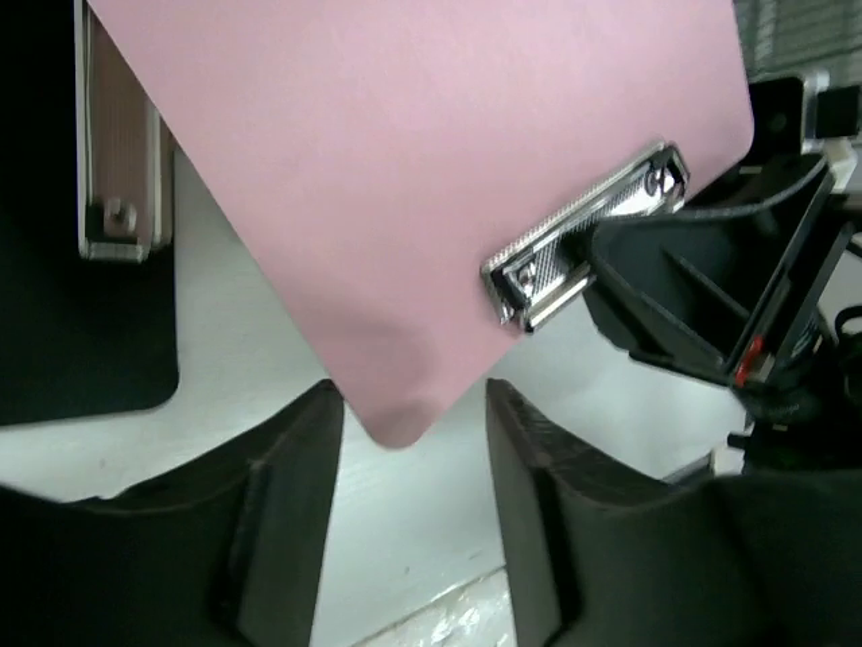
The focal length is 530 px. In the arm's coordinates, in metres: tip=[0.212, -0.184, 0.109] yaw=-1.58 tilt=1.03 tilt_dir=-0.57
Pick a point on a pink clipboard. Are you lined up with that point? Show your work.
Pink clipboard: at (379, 142)
Where the gripper would land if it went straight down: (414, 388)
Error right in the image ≈ -0.021 m
Error up in the image ≈ 0.062 m
Image right, in the arm's axes = (cos(yaw), sin(yaw)) = (cos(-1.58), sin(-1.58)) = (-0.009, -1.000)
Image up, in the arm's axes = (-sin(yaw), cos(yaw)) = (1.000, -0.009)
Move = error right × image right + error up × image up = -0.021 × (-0.009, -1.000) + 0.062 × (1.000, -0.009) = (0.062, 0.020) m
Goal = tip + move = (0.212, -0.184) + (0.062, 0.020) = (0.274, -0.164) m
Distance to move = √(0.062² + 0.020²) = 0.065 m
Lined up (within 0.02 m)? 0.065 ≥ 0.02, so no
